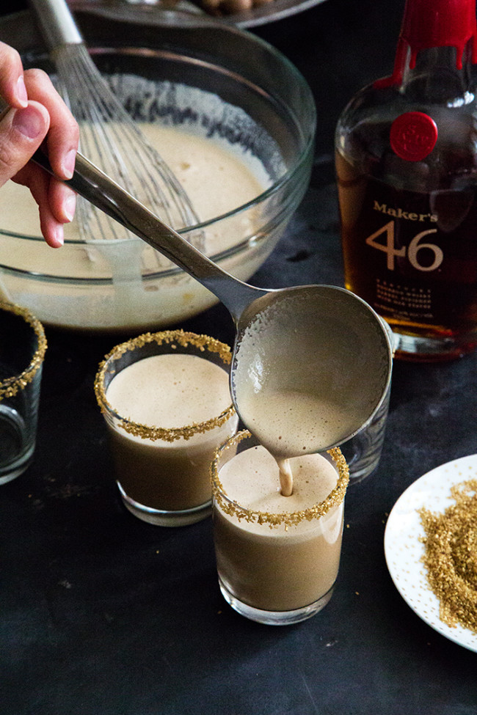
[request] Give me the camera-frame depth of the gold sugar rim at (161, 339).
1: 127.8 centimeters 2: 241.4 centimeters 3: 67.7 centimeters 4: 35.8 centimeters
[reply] 3
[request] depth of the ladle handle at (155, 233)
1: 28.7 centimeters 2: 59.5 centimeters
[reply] 2
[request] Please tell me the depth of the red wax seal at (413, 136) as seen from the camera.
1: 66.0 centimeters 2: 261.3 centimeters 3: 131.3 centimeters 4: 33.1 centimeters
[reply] 1
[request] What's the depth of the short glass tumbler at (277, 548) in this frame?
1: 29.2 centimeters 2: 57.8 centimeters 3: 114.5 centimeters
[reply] 2
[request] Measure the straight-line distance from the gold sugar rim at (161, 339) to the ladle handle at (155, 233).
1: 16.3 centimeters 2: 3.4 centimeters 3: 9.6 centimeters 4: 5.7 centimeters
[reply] 3
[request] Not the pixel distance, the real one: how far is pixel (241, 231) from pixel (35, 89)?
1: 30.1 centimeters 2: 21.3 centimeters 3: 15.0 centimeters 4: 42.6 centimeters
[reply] 3
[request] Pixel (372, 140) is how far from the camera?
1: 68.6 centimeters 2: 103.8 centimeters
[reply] 1
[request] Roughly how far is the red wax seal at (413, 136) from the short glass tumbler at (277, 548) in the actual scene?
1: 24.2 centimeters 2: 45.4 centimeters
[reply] 1
